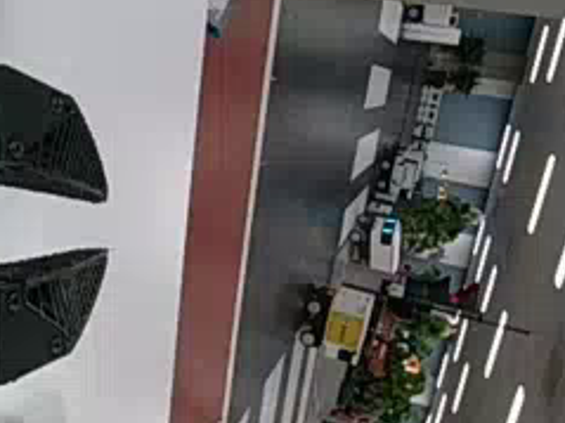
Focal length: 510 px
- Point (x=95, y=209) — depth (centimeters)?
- I'd say 36.5 cm.
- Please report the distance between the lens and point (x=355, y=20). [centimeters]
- The depth is 498.1 cm.
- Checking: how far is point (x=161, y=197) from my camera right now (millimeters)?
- Estimated at 450 mm.
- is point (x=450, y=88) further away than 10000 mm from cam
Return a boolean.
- True
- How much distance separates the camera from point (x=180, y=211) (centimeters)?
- Roughly 48.7 cm from the viewpoint.
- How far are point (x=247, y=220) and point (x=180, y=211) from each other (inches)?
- I'd say 111.3 in.
